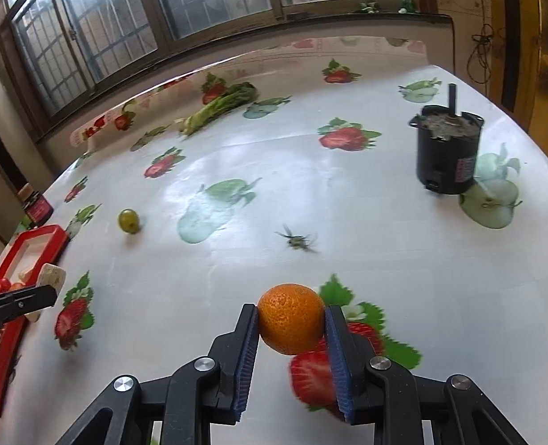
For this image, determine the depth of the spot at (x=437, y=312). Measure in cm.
The depth is 14 cm.
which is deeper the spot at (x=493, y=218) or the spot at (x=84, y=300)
Farther: the spot at (x=84, y=300)
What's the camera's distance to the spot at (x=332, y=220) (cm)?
It's roughly 22 cm from the lens.
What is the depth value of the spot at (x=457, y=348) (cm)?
12 cm, roughly.
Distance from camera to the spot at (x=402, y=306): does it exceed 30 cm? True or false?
False.
